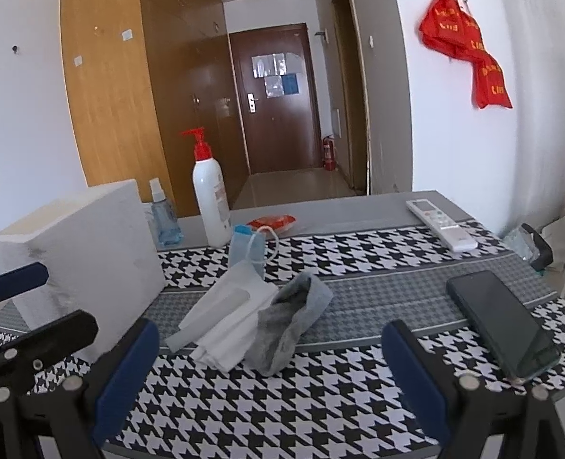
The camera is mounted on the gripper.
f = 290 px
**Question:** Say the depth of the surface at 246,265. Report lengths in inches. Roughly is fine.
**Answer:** 13in

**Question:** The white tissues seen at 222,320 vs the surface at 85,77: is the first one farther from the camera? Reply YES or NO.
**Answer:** NO

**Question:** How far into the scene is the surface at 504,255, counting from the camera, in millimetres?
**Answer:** 346mm

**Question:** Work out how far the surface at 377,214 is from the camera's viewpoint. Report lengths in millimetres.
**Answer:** 528mm

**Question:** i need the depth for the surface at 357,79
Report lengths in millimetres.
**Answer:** 2425mm

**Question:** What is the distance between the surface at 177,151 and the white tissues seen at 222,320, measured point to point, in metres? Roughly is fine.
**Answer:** 1.54m

